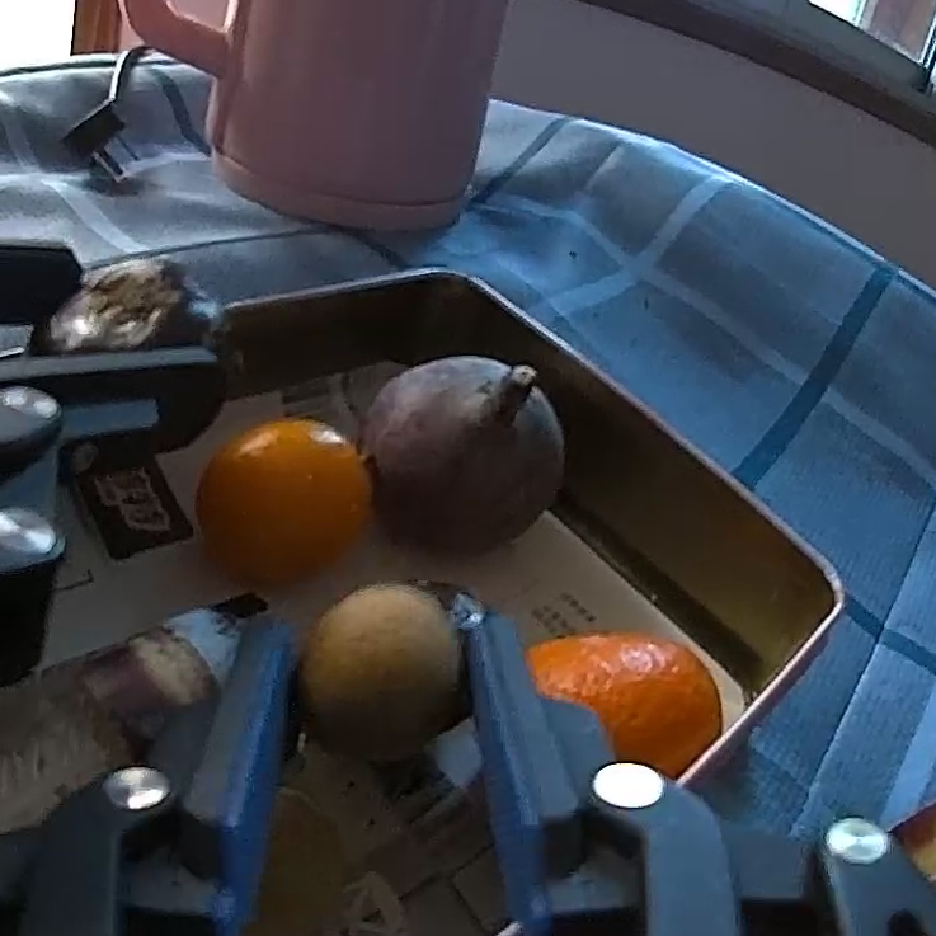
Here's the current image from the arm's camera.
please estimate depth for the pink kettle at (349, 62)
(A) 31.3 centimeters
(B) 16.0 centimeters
(A) 31.3 centimeters
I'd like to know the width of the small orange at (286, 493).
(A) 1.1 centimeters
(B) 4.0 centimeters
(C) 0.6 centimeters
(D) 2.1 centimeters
(B) 4.0 centimeters
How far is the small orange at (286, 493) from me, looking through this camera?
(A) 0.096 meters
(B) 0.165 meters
(B) 0.165 meters
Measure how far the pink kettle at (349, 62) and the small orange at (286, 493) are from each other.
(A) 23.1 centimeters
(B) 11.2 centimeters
(A) 23.1 centimeters
